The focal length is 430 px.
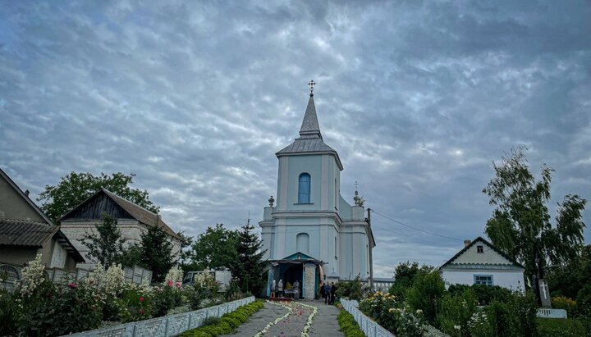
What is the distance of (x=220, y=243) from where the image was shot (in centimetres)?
5219

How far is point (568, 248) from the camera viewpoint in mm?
33781

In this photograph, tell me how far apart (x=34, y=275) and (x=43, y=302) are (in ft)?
4.07

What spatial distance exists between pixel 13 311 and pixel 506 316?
974 centimetres

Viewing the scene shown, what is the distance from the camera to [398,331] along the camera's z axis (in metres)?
10.8

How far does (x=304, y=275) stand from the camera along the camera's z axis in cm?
3234

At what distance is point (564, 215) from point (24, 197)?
39.5 m

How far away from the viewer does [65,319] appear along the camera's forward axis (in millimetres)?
8430

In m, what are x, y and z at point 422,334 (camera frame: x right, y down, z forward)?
(3.00, 3.92, 10.26)

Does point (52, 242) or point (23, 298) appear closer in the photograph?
point (23, 298)

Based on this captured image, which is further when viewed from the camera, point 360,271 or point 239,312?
point 360,271

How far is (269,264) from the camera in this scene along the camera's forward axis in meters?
32.8

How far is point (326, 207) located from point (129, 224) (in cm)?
1669

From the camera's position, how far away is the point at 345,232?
41031 millimetres

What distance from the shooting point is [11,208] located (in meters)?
28.4

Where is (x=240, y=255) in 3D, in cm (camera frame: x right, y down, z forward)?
(-384, 611, 3048)

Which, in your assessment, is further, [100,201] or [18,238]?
[100,201]

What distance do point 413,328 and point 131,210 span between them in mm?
32926

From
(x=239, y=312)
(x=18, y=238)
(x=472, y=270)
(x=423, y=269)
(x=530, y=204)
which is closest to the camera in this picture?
(x=423, y=269)

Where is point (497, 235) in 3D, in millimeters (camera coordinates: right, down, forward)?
(16089, 5352, 34500)

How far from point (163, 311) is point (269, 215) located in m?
27.1

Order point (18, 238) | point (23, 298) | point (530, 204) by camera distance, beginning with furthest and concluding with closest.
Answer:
point (530, 204) > point (18, 238) > point (23, 298)

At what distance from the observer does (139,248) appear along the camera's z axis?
28359 millimetres
